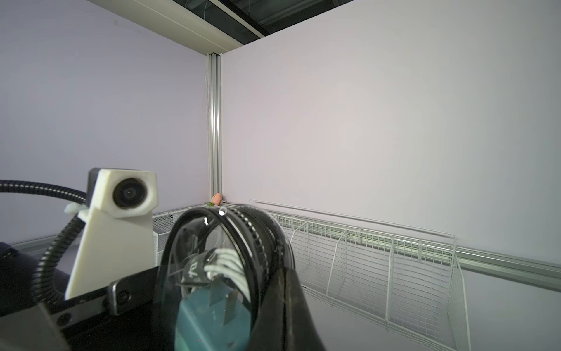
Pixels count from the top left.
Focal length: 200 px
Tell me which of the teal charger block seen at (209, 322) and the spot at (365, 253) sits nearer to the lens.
teal charger block seen at (209, 322)

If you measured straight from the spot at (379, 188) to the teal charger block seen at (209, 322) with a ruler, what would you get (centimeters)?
46.1

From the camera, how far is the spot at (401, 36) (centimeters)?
42.5

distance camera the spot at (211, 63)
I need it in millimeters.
758

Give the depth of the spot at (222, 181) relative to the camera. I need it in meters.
0.795

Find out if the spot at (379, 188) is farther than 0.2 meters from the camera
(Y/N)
Y

